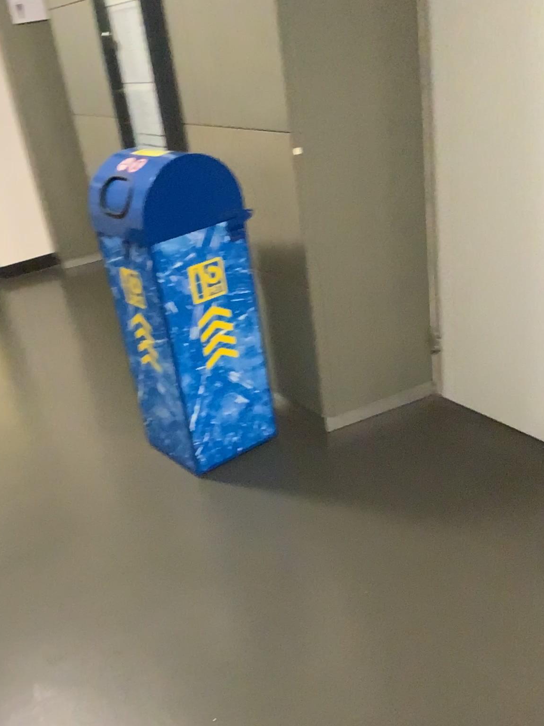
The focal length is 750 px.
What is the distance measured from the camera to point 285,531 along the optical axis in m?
2.33

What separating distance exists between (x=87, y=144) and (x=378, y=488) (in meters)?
2.68

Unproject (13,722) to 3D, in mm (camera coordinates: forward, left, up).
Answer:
(1778, 619, -860)

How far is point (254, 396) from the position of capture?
107 inches

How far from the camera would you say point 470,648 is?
5.92 feet

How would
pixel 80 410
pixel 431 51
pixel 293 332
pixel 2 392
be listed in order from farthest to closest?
1. pixel 2 392
2. pixel 80 410
3. pixel 293 332
4. pixel 431 51

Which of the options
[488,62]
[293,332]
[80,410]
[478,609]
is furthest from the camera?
[80,410]

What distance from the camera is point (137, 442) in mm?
2958

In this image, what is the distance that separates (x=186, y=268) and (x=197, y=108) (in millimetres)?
819

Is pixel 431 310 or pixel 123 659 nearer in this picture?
pixel 123 659

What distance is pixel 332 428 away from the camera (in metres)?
2.82

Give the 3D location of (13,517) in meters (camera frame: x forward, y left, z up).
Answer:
(2.60, 0.90, -0.53)

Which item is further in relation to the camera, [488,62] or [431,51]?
[431,51]

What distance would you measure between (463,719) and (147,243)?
1.56 meters

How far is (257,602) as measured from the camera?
205cm

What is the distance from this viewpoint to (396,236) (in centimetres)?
264

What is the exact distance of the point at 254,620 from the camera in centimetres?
199

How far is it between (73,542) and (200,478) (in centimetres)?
49

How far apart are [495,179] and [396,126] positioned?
1.24 feet

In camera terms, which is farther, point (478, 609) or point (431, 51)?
point (431, 51)

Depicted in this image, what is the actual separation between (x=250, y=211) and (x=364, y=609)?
56.2 inches

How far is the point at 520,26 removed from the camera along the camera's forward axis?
213 cm

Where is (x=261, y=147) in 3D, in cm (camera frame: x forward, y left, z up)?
(262, 4, 74)
